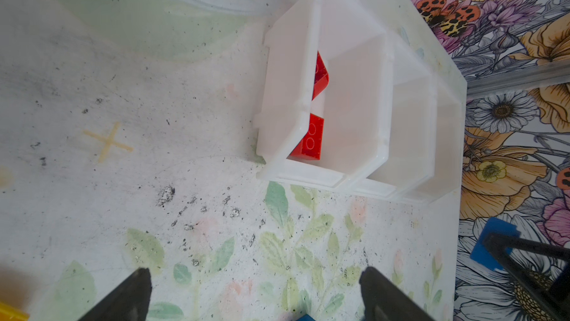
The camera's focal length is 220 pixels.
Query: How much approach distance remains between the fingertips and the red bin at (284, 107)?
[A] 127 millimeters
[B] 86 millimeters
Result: [A]
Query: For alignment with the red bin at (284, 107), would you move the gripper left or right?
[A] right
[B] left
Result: [A]
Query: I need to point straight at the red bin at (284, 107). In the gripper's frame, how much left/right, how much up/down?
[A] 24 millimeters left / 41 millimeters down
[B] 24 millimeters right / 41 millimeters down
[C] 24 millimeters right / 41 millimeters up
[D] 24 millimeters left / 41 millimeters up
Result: [C]
